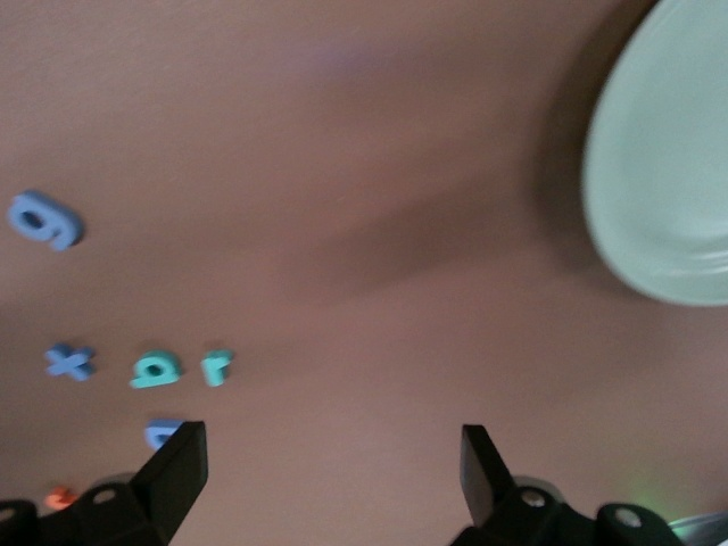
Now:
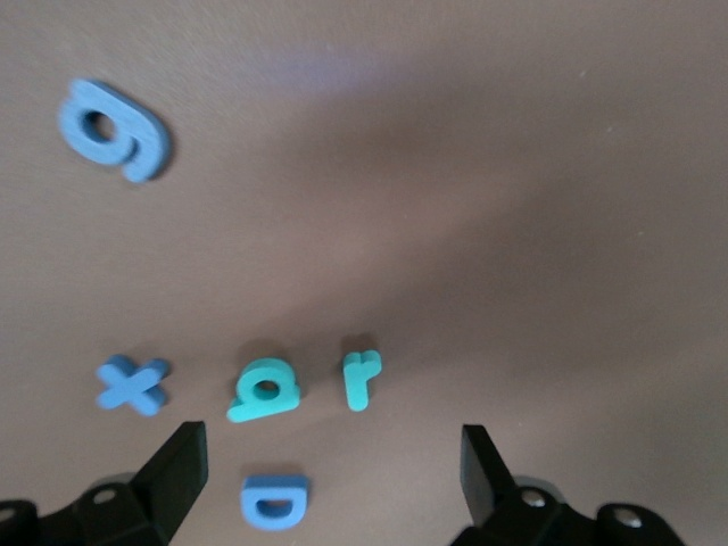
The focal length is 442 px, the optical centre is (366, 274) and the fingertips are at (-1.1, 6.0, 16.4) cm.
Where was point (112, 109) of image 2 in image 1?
[40, 210]
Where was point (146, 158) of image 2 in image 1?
[65, 236]
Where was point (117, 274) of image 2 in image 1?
[54, 298]
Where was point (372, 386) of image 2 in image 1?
[226, 371]
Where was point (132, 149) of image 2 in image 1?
[55, 232]
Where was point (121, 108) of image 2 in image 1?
[46, 209]
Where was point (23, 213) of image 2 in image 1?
out of view
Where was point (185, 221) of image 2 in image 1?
[95, 269]
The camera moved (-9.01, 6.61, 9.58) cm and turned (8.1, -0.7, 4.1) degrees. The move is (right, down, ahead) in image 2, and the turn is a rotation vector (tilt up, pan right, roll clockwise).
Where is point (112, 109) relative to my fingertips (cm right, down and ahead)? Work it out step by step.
Same point in image 1: (40, 210)
Lens distortion: small
Corrected for the turn = (40, 210) rotated by (-8.1, 0.7, -4.1) degrees = (49, 296)
Shift in y = 296 - 109 = 187 px
Pixels from centre = 296 - 274 = 22 px
Depth = (focal length * move down - pixels from centre * move ahead) / shift = (442 * 6.61 - 22 * 9.58) / 187 = (2921.62 - 210.76) / 187 = 2710.86 / 187 = 14.5 cm
Right of the camera: about -8.5 cm
Down from the camera: about -5.5 cm
Offset = (right, down, depth) - fingertips = (-8.5, -5.5, 14.5) - (-1.1, 6.0, 16.4) = (-7.4, -11.5, -1.9) cm
Between the fingers? no
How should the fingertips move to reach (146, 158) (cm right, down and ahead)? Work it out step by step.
Same point in image 1: (65, 236)
Lens distortion: small
Corrected for the turn = (65, 236) rotated by (-8.1, 0.7, -4.1) degrees = (73, 320)
Shift in y = 320 - 158 = 162 px
Pixels from centre = 320 - 274 = 46 px
Depth = (focal length * move down - pixels from centre * move ahead) / shift = (442 * 6.61 - 46 * 9.58) / 162 = (2921.62 - 440.68) / 162 = 2480.94 / 162 = 15.3 cm
Right of the camera = (x - centre x) * depth / focal length = (146 - 366) * 15.3 / 442 = -7.6 cm
Down from the camera = (y - centre y) * depth / focal length = (158 - 274) * 15.3 / 442 = -4.0 cm
Offset = (right, down, depth) - fingertips = (-7.6, -4.0, 15.3) - (-1.1, 6.0, 16.4) = (-6.5, -10.0, -1.1) cm
Between the fingers? no
